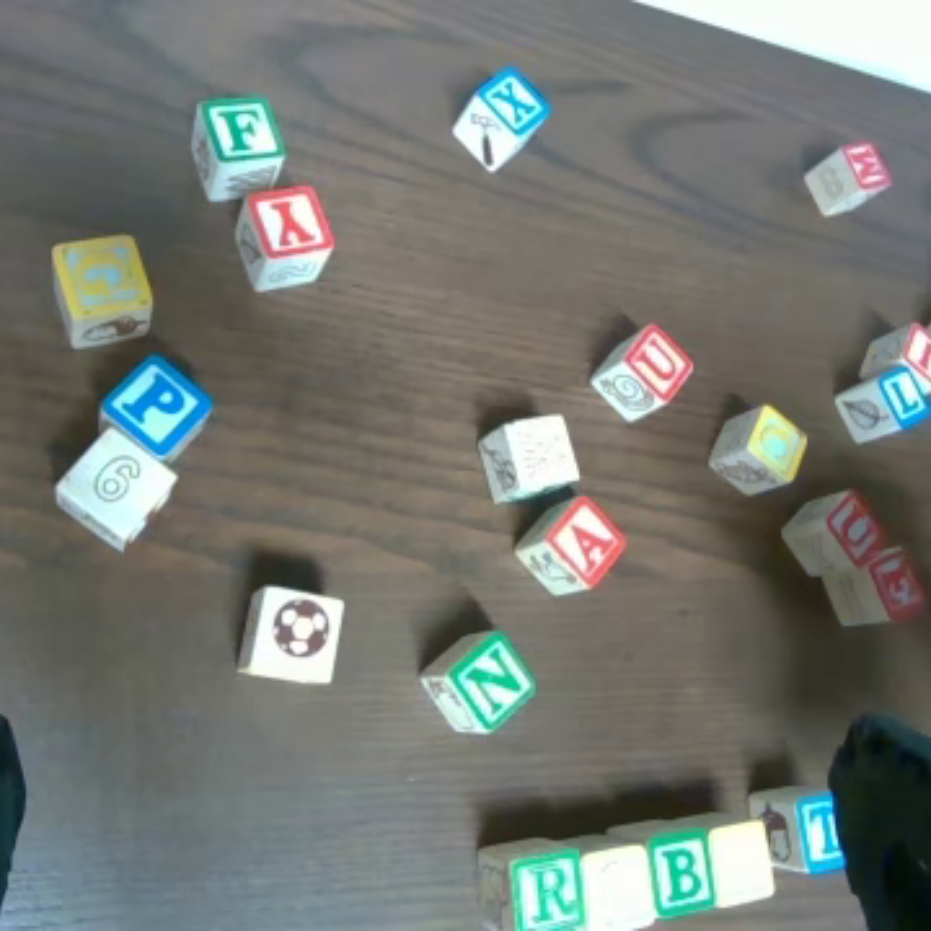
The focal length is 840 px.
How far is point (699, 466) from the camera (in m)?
0.43
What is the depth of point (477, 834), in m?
0.34
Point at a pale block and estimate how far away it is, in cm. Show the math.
Location: (756, 456)
Endpoints: (725, 424), (792, 478)
Size in the image = √((792 - 725)² + (478 - 424)²) = 86 px
Real size ≈ 4.1 cm
Distance from the camera = focal length × real size / size in the image = 840 × 4.1 / 86 = 40.0 cm
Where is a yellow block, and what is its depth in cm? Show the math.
Location: (99, 275)
Endpoints: (61, 284), (143, 271)
Size in the image = √((143 - 61)² + (284 - 271)²) = 83 px
Real size ≈ 2.9 cm
Distance from the camera = focal length × real size / size in the image = 840 × 2.9 / 83 = 29.3 cm
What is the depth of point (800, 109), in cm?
53.5
